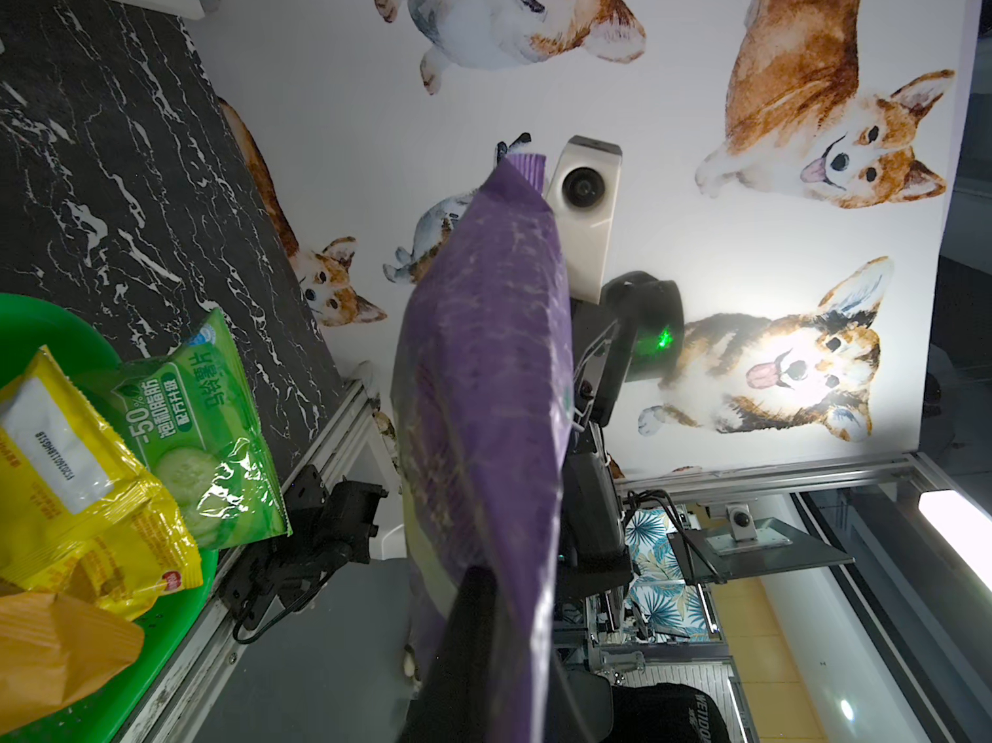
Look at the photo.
Question: Quick one: fingertip distance to the yellow chips bag located at column 25, row 496? Use a full sentence.
Answer: The straight-line distance between the gripper tips and the yellow chips bag located at column 25, row 496 is 254 millimetres.

